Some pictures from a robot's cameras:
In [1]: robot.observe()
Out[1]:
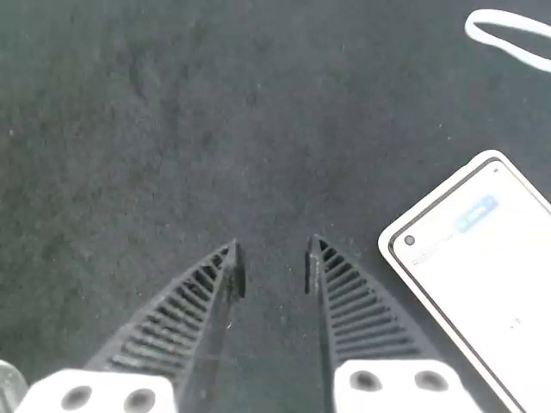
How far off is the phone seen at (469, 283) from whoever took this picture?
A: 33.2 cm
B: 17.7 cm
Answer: B
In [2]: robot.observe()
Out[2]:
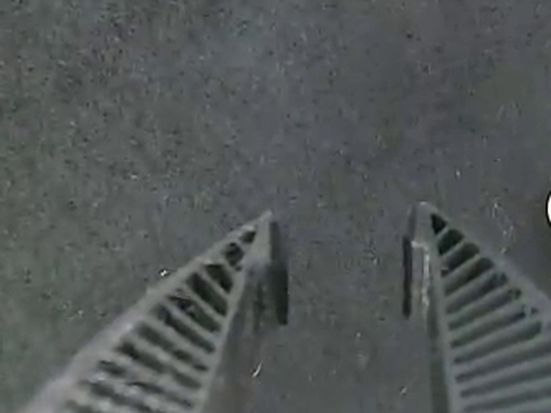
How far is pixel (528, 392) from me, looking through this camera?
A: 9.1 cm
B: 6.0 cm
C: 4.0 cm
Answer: A
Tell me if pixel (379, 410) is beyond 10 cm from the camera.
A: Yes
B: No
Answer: A
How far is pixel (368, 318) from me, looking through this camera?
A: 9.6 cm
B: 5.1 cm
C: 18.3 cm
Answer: C
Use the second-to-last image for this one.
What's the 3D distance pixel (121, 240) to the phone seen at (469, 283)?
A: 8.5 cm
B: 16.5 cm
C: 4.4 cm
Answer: B
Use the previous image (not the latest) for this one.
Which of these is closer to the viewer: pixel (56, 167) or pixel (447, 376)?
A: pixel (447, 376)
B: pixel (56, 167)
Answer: A
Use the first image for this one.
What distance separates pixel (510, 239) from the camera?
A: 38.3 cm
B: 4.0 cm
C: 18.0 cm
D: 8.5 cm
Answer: C
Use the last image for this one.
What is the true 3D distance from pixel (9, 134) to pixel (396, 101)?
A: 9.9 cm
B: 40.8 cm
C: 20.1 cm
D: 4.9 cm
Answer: A
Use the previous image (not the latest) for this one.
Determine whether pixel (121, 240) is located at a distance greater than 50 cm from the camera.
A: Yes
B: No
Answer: B
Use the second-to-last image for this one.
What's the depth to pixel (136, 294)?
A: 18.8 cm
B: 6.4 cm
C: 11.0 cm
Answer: A
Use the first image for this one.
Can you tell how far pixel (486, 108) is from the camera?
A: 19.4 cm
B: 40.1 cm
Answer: A
